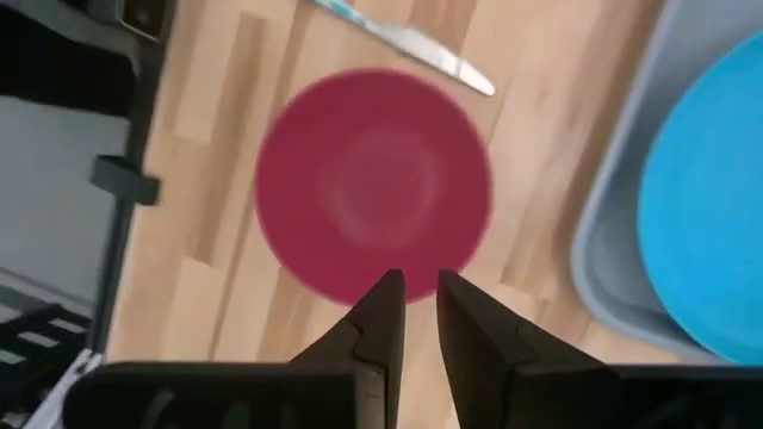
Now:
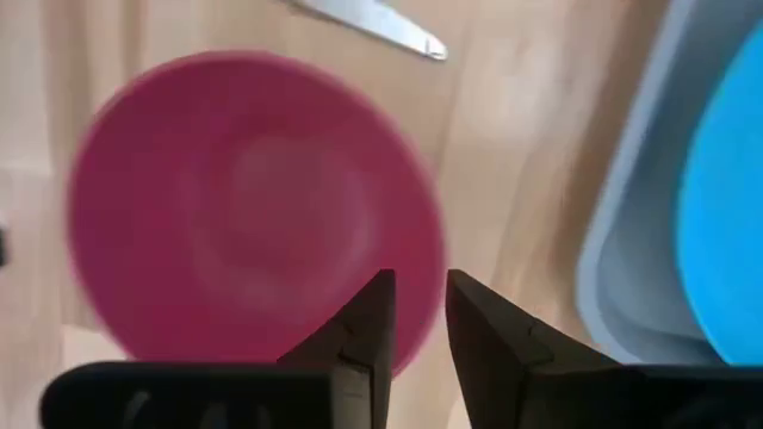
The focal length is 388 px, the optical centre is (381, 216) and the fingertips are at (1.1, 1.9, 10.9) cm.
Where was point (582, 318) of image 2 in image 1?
[575, 289]
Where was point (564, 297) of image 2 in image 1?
[561, 274]
